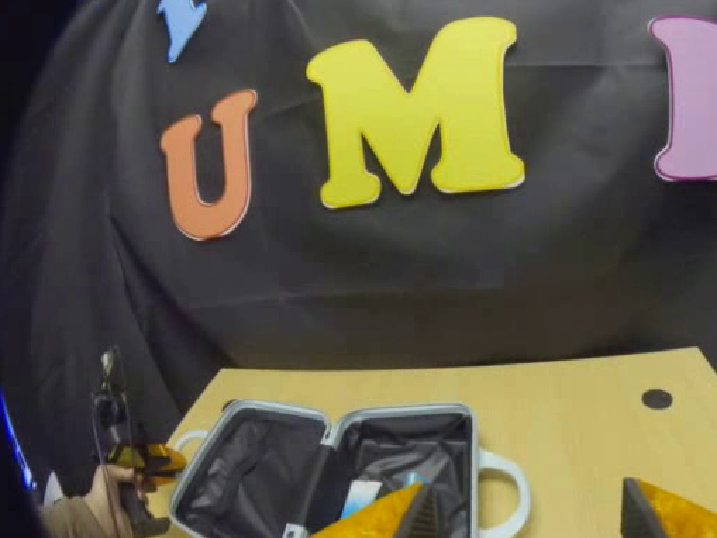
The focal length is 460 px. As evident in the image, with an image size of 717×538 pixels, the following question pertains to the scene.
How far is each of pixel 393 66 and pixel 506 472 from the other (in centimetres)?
72.8

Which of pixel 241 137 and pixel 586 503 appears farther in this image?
pixel 241 137

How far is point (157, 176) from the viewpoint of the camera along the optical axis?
37.43 inches

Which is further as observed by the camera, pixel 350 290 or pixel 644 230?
pixel 350 290

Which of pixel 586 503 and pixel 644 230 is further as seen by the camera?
pixel 644 230

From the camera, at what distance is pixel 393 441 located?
656 mm

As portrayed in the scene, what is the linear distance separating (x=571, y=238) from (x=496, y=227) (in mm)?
126

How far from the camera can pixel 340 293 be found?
88.7cm

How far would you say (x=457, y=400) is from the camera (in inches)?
30.76

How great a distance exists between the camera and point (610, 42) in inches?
22.40

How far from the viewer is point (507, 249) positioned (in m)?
0.74

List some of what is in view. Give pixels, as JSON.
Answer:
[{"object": "suitcase", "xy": [289, 475]}]

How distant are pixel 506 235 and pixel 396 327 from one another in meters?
0.29

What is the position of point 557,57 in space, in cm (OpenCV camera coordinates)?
(26.8, -38.7, 60.8)

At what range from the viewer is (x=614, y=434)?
590 millimetres

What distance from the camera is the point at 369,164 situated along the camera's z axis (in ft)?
2.56

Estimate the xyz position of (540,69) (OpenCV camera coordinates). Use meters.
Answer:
(0.247, -0.362, 0.624)

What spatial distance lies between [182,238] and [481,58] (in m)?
0.71
